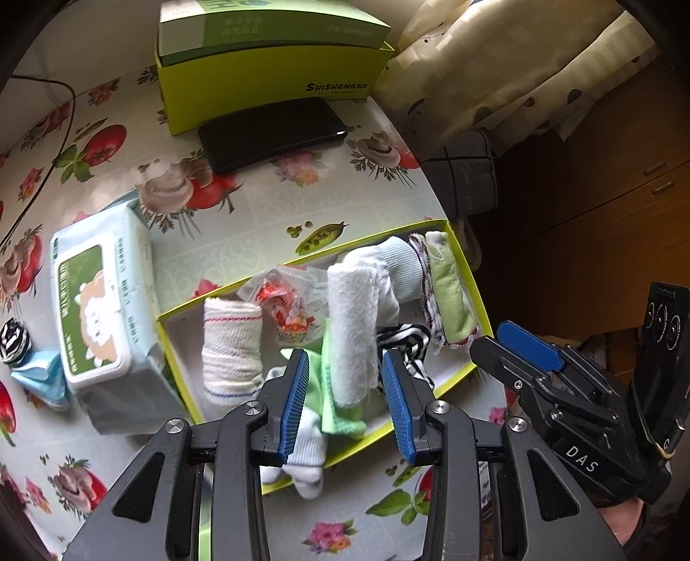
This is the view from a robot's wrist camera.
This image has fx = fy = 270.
**Please determine whether the spot at pixel (508, 126) is closer to the camera than the spot at pixel (181, 342). Write 1 for yes and 0 for no.**
0

**Please determine whether the spot at pixel (234, 256) is closer to the camera than the spot at pixel (147, 256). Write 1 for yes and 0 for no.**
0

**Please determine whether the spot at pixel (268, 415) is closer to the camera than the spot at pixel (505, 157). Write 1 for yes and 0 for no.**
1

**I'd like the distance from the camera to the spot at pixel (211, 180). [cm] Digits only.**
22.2

